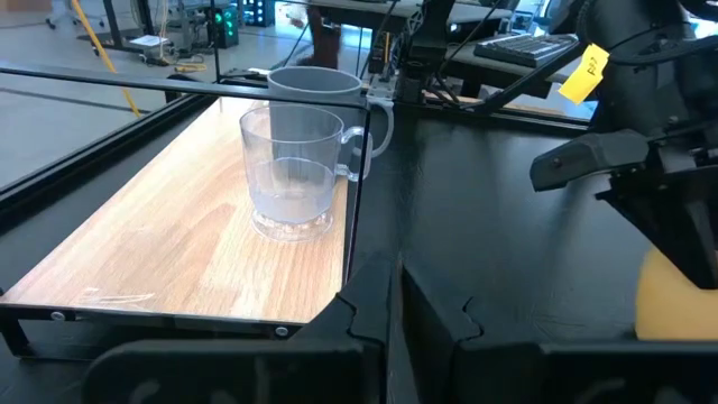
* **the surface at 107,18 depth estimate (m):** 3.51
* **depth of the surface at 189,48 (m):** 3.76
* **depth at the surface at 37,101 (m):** 2.58
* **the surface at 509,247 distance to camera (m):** 0.36
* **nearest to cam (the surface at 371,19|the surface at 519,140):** surface at 519,140
